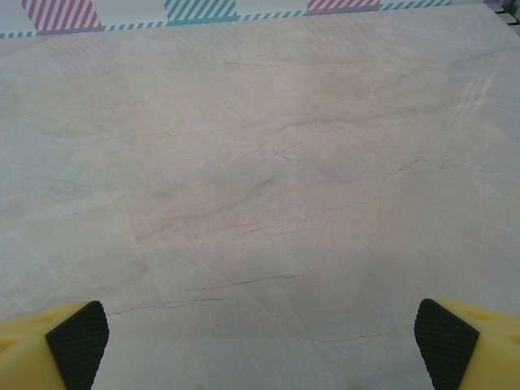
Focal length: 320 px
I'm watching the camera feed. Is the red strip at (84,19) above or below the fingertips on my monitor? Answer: Above.
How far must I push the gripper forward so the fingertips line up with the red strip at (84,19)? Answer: 37.1 cm.
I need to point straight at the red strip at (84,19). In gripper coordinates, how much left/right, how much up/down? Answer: Left: 21.3 cm, then up: 9.5 cm.
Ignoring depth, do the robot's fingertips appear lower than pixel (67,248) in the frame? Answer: Yes.
